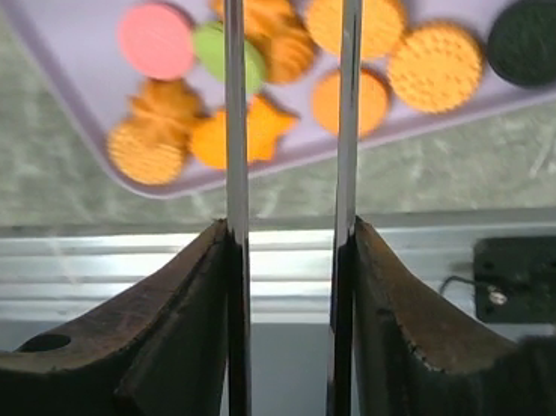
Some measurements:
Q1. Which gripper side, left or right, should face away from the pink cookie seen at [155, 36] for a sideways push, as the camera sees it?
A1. right

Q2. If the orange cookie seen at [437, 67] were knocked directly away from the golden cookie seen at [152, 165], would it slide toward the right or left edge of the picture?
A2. right

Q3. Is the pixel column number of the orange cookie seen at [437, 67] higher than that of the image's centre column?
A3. yes

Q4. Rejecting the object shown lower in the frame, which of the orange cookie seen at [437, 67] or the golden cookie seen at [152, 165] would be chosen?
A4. the orange cookie

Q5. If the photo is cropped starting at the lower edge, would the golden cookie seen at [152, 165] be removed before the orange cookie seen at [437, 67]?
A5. yes

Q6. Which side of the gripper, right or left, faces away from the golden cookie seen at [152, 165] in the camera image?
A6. right

